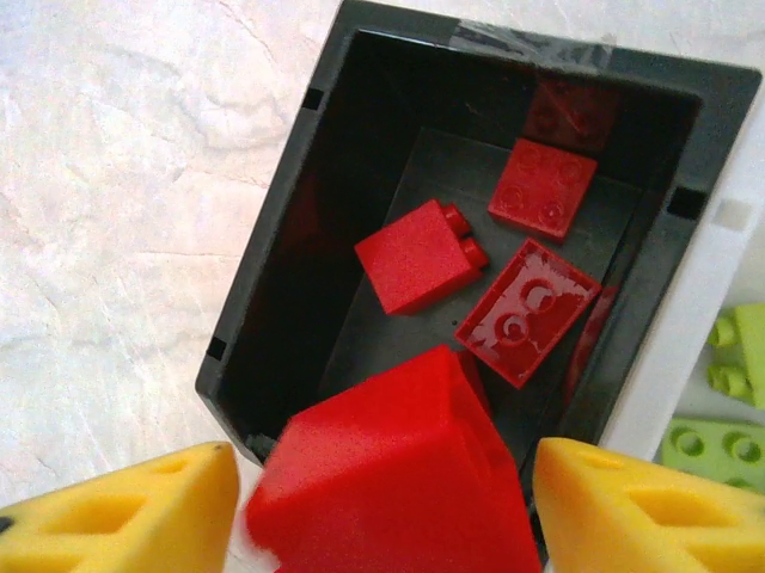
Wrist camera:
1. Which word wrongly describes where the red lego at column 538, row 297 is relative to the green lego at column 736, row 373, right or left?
right
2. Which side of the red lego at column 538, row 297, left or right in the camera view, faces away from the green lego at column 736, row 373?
left
